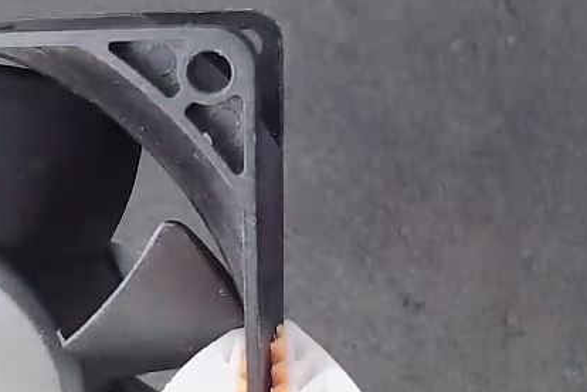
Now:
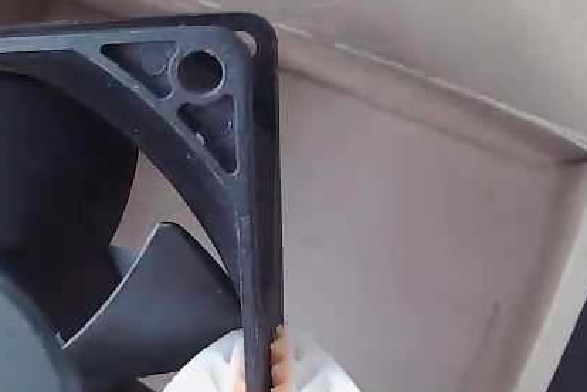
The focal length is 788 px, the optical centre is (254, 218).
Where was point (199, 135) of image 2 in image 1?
moved
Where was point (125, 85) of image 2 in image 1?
moved
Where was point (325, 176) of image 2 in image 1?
out of view
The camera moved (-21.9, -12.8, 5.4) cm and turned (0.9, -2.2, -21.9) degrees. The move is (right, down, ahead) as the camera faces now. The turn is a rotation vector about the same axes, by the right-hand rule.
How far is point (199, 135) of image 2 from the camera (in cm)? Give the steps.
Same point in image 1: it moved, so can't triangulate
Depth by eye ≈ 11.7 cm
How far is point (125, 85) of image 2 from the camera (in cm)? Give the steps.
Same point in image 1: it moved, so can't triangulate
Depth by eye ≈ 11.4 cm
